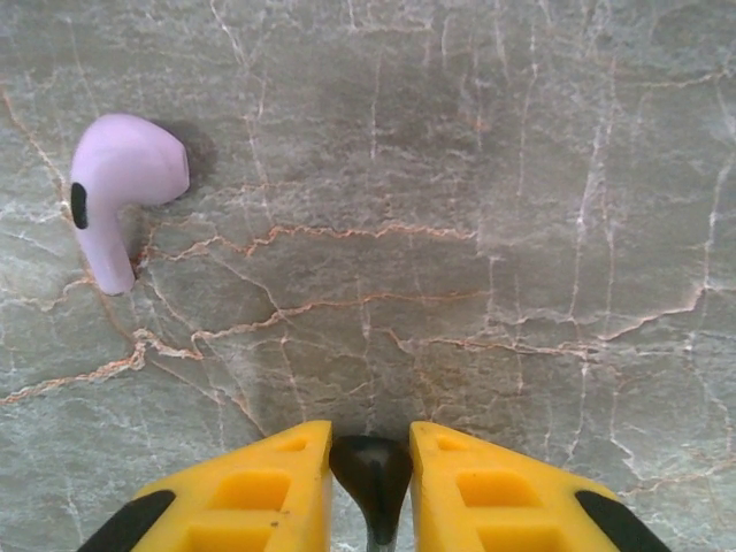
How much distance separates the camera from the surface at (332,373) (centimeters)? Use a full sentence. -> The estimated depth of the surface at (332,373) from the camera is 9.0 centimetres.
How far is the lavender earbud at (116,190) away from the black earbud at (370,469) (centimeters)? Use a full sentence. -> The 3D distance between the lavender earbud at (116,190) and the black earbud at (370,469) comes to 6.6 centimetres.
Is the surface at (646,520) more in the foreground than the lavender earbud at (116,190)? -> no
